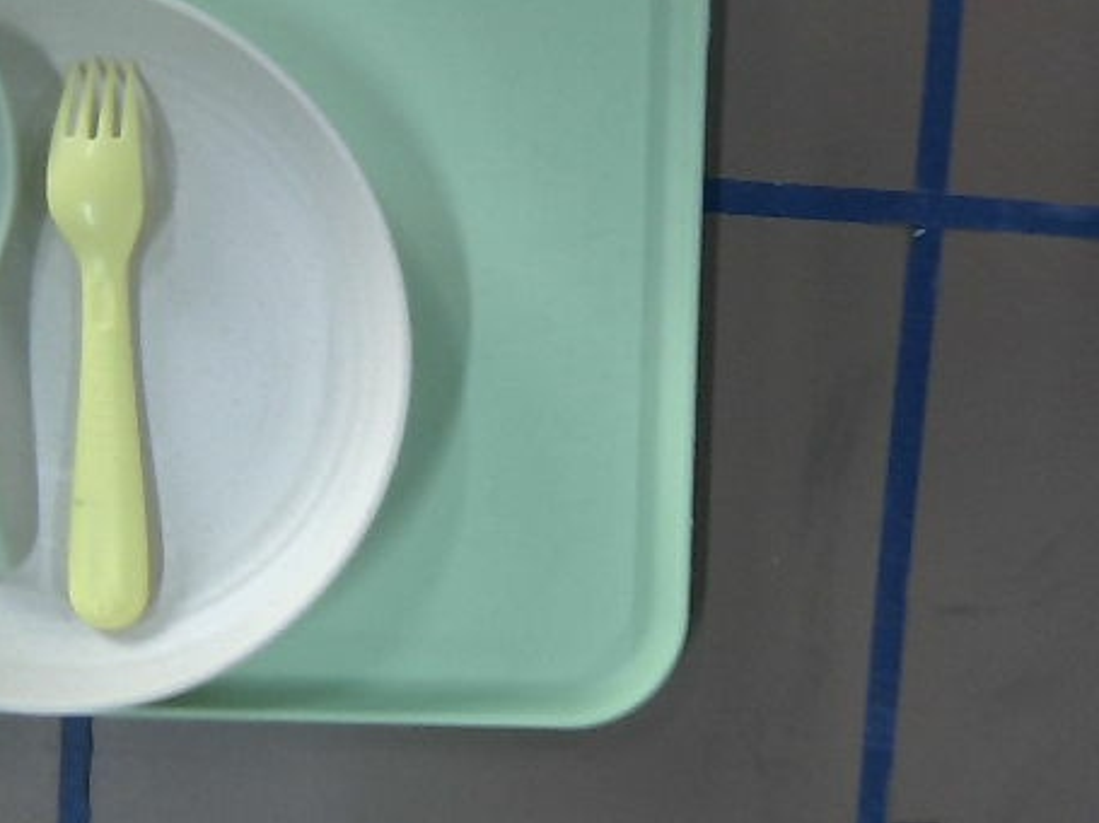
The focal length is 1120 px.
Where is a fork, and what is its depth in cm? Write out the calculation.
Location: (100, 126)
Endpoints: (96, 59), (99, 628)
Size in the image = sqrt((99 - 96)**2 + (628 - 59)**2) = 569 px
True size ~ 16.1 cm
Distance = focal length * true size / size in the image = 1120 * 16.1 / 569 = 31.7 cm
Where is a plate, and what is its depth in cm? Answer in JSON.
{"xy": [276, 348], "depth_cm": 32.6}
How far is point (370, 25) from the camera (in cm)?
32.2
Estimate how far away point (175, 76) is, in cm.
31.2
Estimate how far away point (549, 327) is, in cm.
32.9
